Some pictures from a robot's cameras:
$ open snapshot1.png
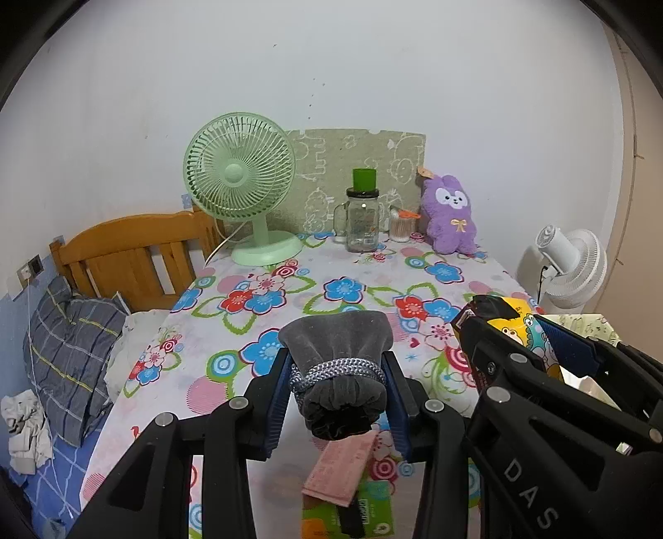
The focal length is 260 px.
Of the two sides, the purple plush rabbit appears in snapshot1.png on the right.
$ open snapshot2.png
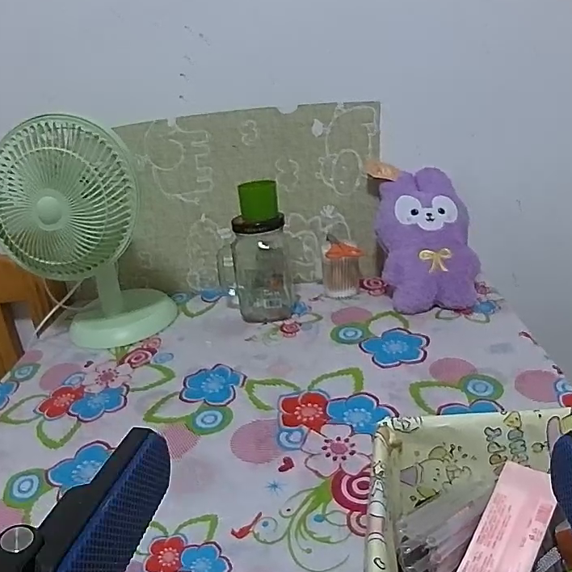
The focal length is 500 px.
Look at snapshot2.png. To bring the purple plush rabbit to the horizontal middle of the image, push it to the left.
